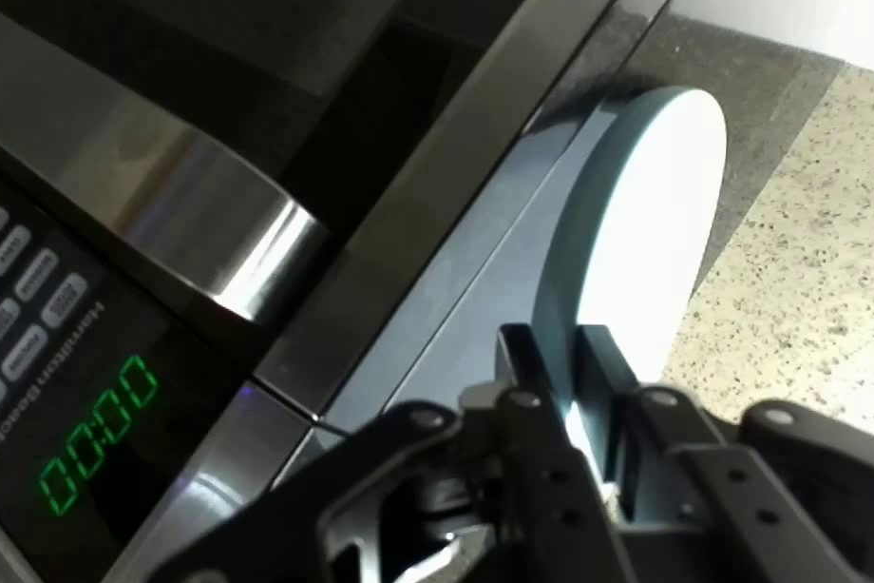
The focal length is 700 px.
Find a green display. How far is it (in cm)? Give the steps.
Position in the image: (126, 397)
Edge pixels: (46, 501), (147, 369)
Apparent size = √((147 - 46)² + (501 - 369)²) = 166 px
Real size ≈ 4.3 cm
Depth = focal length · real size / apparent size = 700 · 4.3 / 166 = 18.1 cm
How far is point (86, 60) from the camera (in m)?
0.25
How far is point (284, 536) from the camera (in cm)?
9.2
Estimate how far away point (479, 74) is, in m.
0.18
